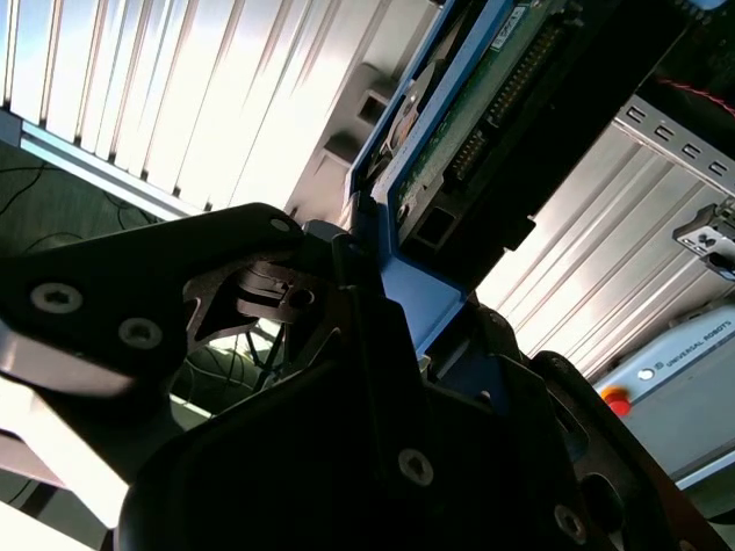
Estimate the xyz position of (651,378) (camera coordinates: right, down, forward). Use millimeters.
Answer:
(341, 124, 545)

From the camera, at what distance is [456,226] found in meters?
0.12

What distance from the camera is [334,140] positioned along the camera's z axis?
460 mm

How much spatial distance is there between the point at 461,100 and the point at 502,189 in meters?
0.04

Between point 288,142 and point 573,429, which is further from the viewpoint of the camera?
point 288,142

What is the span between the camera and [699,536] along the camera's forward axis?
9.0 cm

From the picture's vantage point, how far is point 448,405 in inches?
3.48

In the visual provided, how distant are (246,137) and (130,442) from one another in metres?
0.47

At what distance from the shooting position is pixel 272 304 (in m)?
0.11

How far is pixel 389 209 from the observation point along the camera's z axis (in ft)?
0.48

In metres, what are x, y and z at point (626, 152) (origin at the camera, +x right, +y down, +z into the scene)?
(0.258, -0.123, 0.453)

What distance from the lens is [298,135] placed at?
18.92 inches

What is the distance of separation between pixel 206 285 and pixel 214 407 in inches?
78.76

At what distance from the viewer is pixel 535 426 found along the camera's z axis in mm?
89

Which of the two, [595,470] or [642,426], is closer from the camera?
[595,470]

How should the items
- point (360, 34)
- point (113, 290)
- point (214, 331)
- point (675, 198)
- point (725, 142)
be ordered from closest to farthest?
point (113, 290), point (214, 331), point (725, 142), point (360, 34), point (675, 198)

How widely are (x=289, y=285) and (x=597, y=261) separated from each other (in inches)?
19.48

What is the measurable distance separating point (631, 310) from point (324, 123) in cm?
41.7

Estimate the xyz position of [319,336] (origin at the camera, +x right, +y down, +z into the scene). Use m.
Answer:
(-0.010, 0.014, 0.102)

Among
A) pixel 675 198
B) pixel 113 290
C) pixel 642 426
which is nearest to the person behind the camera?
pixel 113 290

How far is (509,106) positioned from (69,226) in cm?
181.2

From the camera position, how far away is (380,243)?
135 mm

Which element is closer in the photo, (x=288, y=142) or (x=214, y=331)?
(x=214, y=331)
